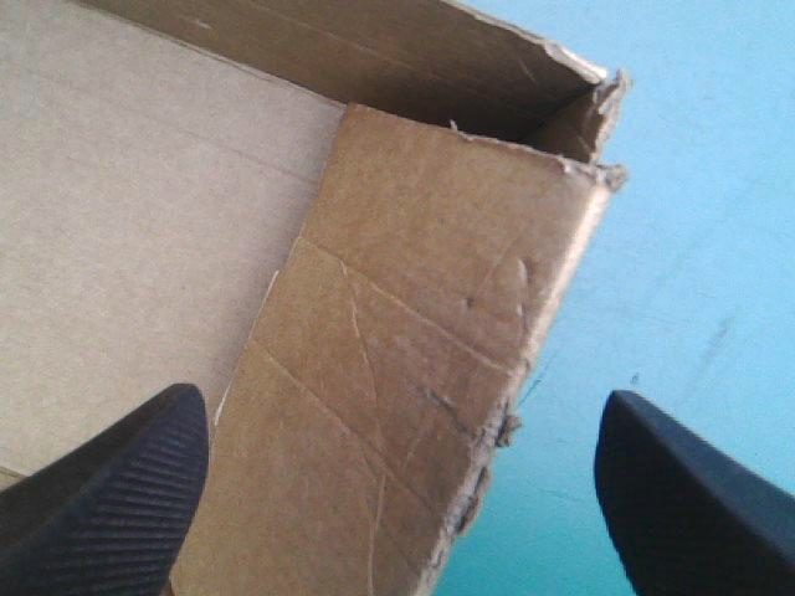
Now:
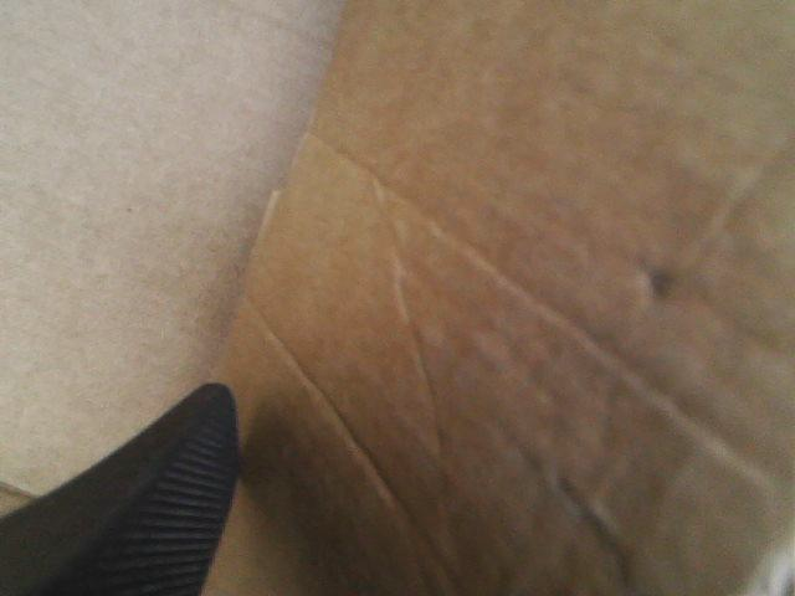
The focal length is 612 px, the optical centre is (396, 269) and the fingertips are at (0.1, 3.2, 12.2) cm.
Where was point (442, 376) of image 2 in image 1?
[377, 360]
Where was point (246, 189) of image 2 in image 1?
[262, 273]
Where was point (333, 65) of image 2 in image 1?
[318, 198]
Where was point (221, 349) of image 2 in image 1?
[235, 374]
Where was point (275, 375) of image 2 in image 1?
[273, 382]
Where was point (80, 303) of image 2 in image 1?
[142, 352]
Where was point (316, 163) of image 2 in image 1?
[304, 254]
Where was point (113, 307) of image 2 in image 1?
[166, 354]
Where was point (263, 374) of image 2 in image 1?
[265, 383]
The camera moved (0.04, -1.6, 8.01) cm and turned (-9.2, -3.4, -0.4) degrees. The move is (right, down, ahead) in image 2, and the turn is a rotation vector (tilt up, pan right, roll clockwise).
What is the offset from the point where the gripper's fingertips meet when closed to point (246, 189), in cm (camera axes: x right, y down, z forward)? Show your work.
Same point in image 1: (262, 273)
Lens distortion: small
With the camera's turn undone = (262, 273) rotated by (9.2, 3.4, 0.4) degrees = (299, 174)
Parallax in x = 299 − 246 = 53 px
Pixels from centre = 299 − 396 = -97 px
Depth = (focal length × move right − pixels from centre × move ahead) / parallax = (612 × 0.04 − (-97) × 8.01) / 53 = (24.48 − (-776.97)) / 53 = 801.45 / 53 = 15.1 cm
Right of the camera = (x − centre x) × depth / focal length = (246 − 396) × 15.1 / 612 = -3.7 cm
Down from the camera = (y − centre y) × depth / focal length = (189 − 269) × 15.1 / 612 = -2.0 cm
Offset = (right, down, depth) − fingertips = (-3.7, -2.0, 15.1) − (0.1, 3.2, 12.2) = (-3.8, -5.2, 2.9) cm
If I closed now, would that point be between the fingertips? no
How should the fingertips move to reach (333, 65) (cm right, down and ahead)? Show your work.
Same point in image 1: (318, 198)
Lens distortion: small
With the camera's turn undone = (318, 198) rotated by (9.2, 3.4, 0.4) degrees = (354, 96)
Parallax in y = 96 − 65 = 31 px
Pixels from centre = 96 − 269 = -173 px
Depth = (focal length × move down − pixels from centre × move ahead) / parallax = (612 × (-1.6) − (-173) × 8.01) / 31 = (-979.2 − (-1385.73)) / 31 = 406.53 / 31 = 13.1 cm
Right of the camera = (x − centre x) × depth / focal length = (333 − 396) × 13.1 / 612 = -1.3 cm
Down from the camera = (y − centre y) × depth / focal length = (65 − 269) × 13.1 / 612 = -4.4 cm
Offset = (right, down, depth) − fingertips = (-1.3, -4.4, 13.1) − (0.1, 3.2, 12.2) = (-1.4, -7.6, 0.9) cm
If I closed now, would that point be between the fingertips? no
